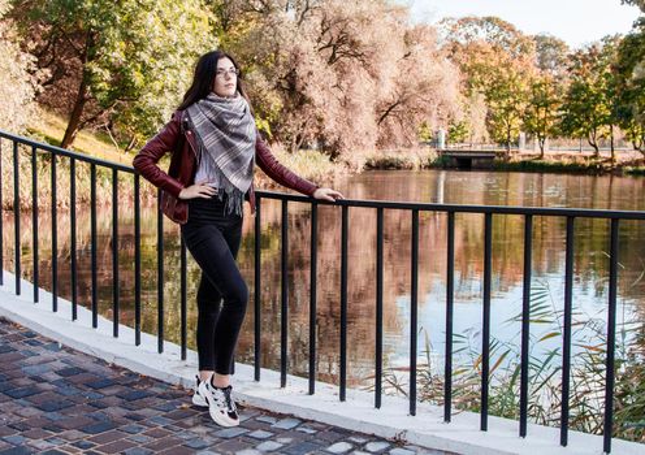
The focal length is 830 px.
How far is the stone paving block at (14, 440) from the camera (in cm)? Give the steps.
Endpoints: (0, 439), (24, 440)
True span ≈ 9.8 cm
Span in the image = √((24 - 0)² + (440 - 439)²) = 24 px
Distance from the camera = focal length × true span / span in the image = 830 × 9.8 / 24 = 338.9 cm
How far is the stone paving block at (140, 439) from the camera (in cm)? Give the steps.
Endpoints: (129, 436), (153, 440)
True span ≈ 9.9 cm
Span in the image = √((153 - 129)² + (440 - 436)²) = 24 px
Distance from the camera = focal length × true span / span in the image = 830 × 9.9 / 24 = 342.4 cm
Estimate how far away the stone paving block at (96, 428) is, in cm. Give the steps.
Endpoints: (81, 430), (114, 424)
True span ≈ 14.1 cm
Span in the image = √((114 - 81)² + (430 - 424)²) = 34 px
Distance from the camera = focal length × true span / span in the image = 830 × 14.1 / 34 = 344.2 cm
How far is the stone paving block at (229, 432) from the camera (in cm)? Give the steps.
Endpoints: (214, 433), (249, 431)
True span ≈ 14.5 cm
Span in the image = √((249 - 214)² + (433 - 431)²) = 35 px
Distance from the camera = focal length × true span / span in the image = 830 × 14.5 / 35 = 343.9 cm
